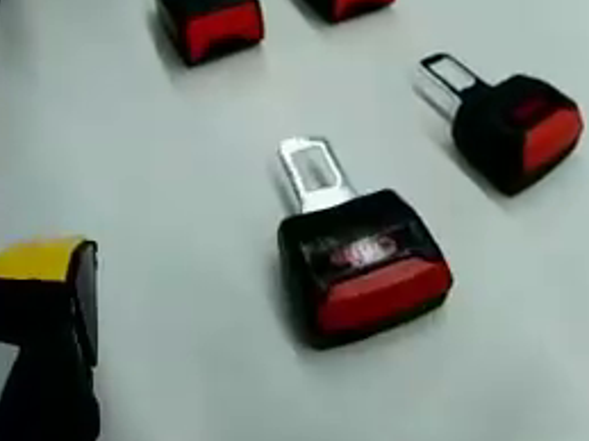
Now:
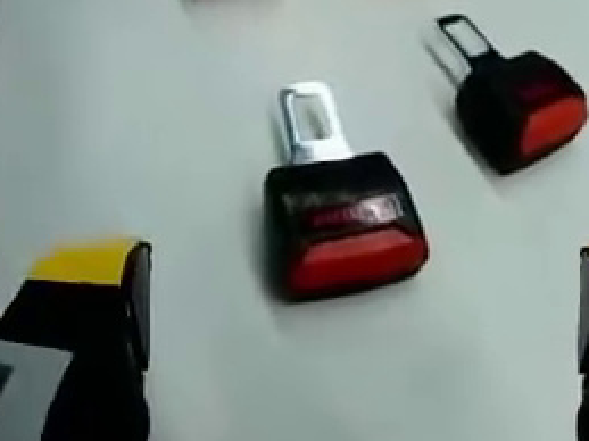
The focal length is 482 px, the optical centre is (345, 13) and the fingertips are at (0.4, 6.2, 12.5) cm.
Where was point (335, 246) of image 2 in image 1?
[358, 283]
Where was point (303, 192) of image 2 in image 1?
[318, 237]
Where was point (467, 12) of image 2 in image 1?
[449, 50]
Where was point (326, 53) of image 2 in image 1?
[318, 108]
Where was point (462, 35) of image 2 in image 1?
[448, 72]
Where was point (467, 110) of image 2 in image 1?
[464, 140]
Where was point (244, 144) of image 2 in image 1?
[249, 203]
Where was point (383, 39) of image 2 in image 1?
[370, 87]
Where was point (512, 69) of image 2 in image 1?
[501, 94]
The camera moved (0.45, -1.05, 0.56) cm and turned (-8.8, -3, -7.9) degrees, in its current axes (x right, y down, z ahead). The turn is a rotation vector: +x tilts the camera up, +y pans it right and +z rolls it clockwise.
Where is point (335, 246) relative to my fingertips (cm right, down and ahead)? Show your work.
In image 1: (358, 283)
Lens distortion: too large to triangulate
Depth by eye ≈ 13.9 cm
Right of the camera ≈ -0.3 cm
Down from the camera ≈ 7.3 cm
From the fingertips = (right, down, depth) − fingertips = (-0.3, 7.3, 13.9) − (0.4, 6.2, 12.5) = (-0.7, 1.1, 1.4) cm
Between the fingers? maybe
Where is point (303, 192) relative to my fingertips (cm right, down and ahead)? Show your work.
In image 1: (318, 237)
Lens distortion: too large to triangulate
Depth by eye ≈ 15.1 cm
Right of the camera ≈ -1.4 cm
Down from the camera ≈ 5.9 cm
From the fingertips = (right, down, depth) − fingertips = (-1.4, 5.9, 15.1) − (0.4, 6.2, 12.5) = (-1.8, -0.3, 2.6) cm
Between the fingers? no
